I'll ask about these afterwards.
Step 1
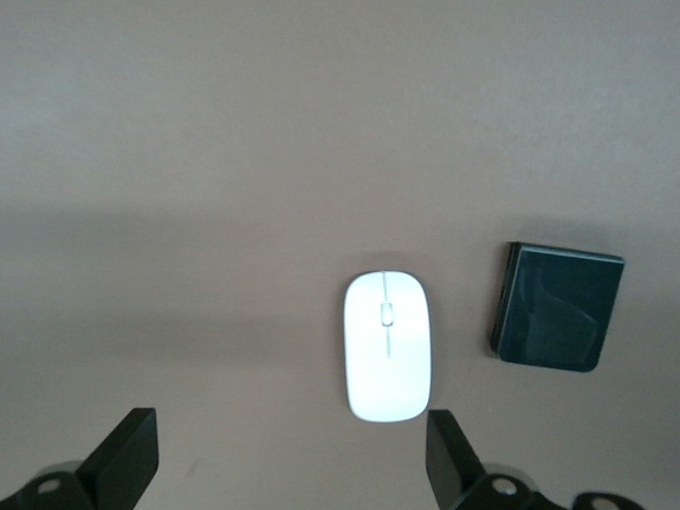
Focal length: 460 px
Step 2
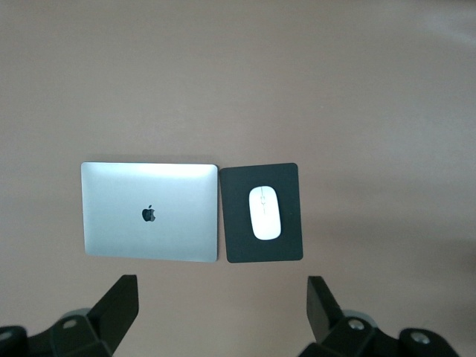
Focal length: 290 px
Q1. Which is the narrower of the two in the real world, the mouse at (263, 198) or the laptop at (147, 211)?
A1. mouse

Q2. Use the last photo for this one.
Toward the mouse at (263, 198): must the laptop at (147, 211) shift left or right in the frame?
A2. right

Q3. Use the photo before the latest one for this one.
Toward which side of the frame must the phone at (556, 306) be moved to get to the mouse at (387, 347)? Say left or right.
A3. left

